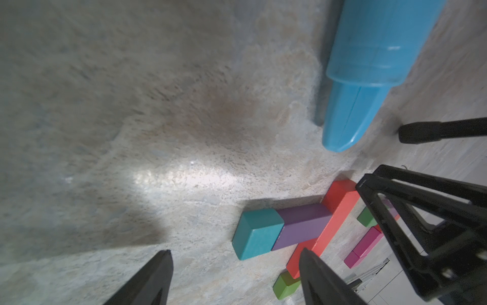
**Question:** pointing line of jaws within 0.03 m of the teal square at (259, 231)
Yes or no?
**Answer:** Yes

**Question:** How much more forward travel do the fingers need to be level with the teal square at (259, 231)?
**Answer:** 0.7 in

